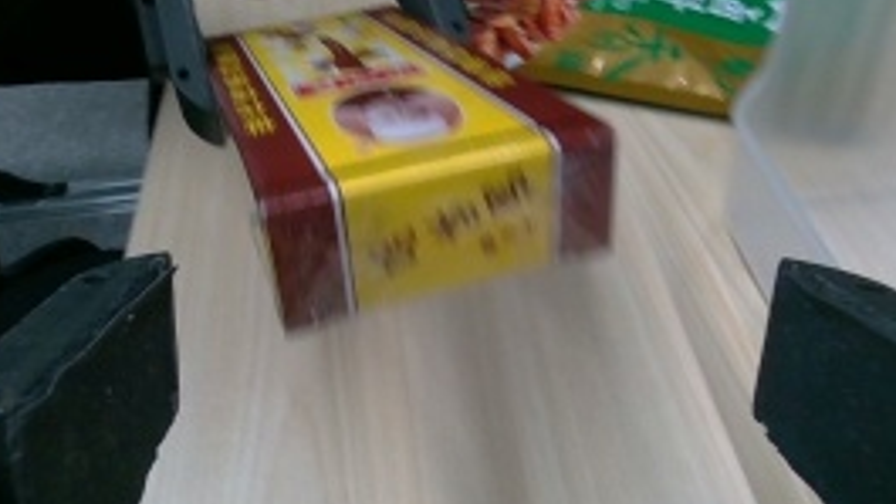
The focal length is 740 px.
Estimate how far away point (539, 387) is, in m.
0.235
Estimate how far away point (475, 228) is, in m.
0.120
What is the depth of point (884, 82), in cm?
25.8
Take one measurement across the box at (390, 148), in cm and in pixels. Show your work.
Actual size: about 5.7 cm
Edge pixels: (250, 185), (568, 103)
Apparent size = sqrt((568 - 250)^2 + (185 - 103)^2) = 328 px
